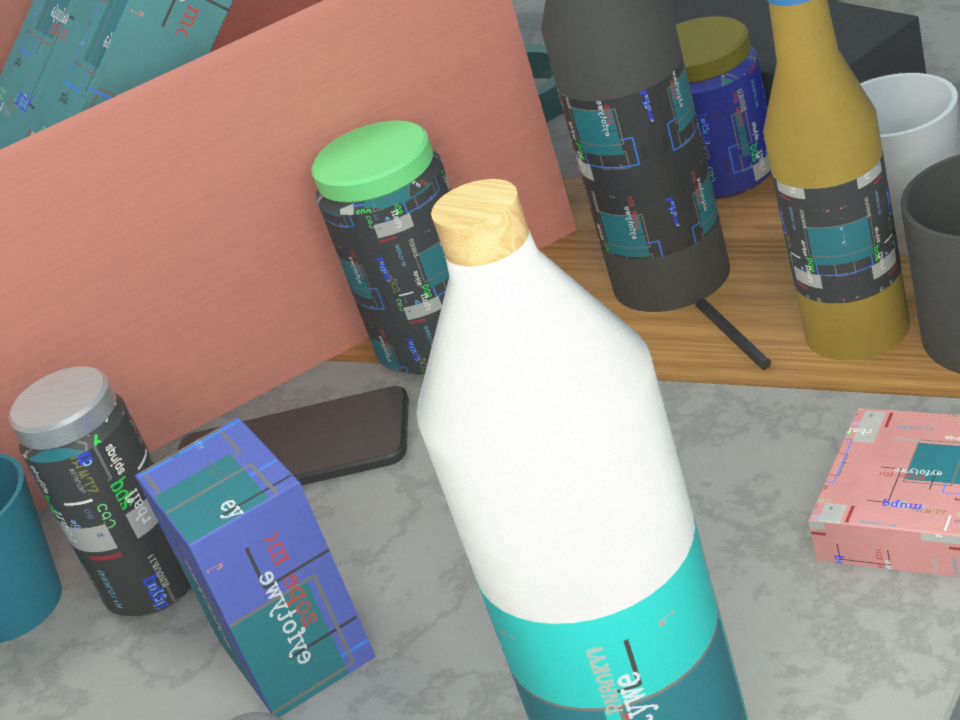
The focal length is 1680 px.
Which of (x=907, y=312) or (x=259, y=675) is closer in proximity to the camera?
(x=259, y=675)

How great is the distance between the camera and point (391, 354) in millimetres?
1049

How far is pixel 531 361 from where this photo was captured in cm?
56.9

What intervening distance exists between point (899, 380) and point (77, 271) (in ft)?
1.578

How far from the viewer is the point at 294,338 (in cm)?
108.3

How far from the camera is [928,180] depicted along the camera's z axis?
920 mm

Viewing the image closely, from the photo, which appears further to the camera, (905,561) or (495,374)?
(905,561)

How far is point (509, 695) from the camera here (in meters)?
0.813

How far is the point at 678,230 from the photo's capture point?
1008mm

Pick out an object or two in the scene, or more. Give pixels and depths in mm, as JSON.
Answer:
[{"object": "bottle", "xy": [566, 483], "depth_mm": 579}, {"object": "box", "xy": [257, 565], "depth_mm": 801}]

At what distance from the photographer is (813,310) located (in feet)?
3.087

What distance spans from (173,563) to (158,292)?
7.32 inches

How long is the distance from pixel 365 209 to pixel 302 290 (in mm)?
109

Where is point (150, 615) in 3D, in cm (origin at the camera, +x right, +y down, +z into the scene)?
(-18.5, 14.3, 93.9)

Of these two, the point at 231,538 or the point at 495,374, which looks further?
the point at 231,538

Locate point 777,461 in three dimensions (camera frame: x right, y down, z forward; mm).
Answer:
(159, 54, 898)

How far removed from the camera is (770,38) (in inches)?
45.79

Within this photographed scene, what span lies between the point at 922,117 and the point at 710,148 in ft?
0.472
